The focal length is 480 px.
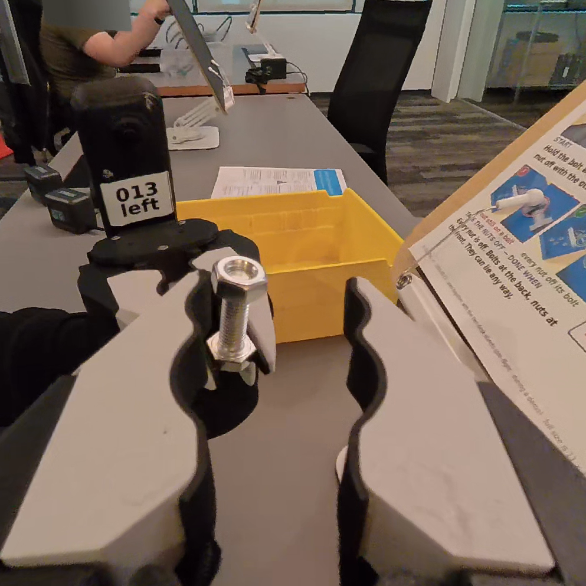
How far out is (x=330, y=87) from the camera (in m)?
5.10

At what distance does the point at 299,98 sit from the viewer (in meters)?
1.82

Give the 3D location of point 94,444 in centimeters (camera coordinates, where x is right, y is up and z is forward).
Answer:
(-3.3, -2.5, 7.6)

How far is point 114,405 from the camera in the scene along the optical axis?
0.275 ft

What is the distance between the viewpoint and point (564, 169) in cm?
29.6

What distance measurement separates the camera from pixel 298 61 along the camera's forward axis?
491.2 centimetres

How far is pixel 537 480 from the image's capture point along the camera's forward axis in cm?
7.3

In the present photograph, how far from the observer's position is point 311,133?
140.8cm

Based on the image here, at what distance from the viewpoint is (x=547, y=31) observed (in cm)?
467.8

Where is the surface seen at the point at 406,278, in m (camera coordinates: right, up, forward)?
(0.072, 0.007, 0.313)

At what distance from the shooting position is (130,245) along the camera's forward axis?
26.6cm

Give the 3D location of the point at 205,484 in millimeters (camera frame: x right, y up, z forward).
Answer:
(-14, -30, 72)
